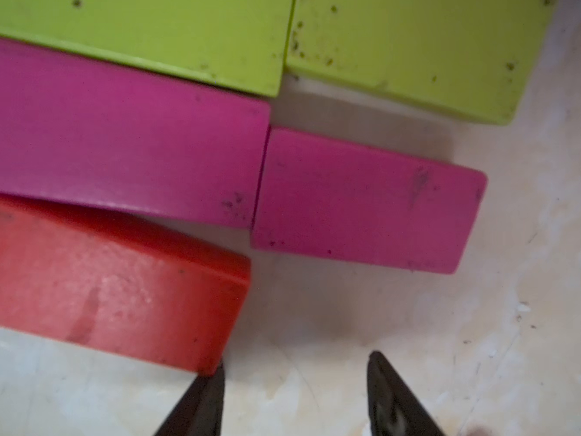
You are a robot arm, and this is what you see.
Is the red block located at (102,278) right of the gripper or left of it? Left.
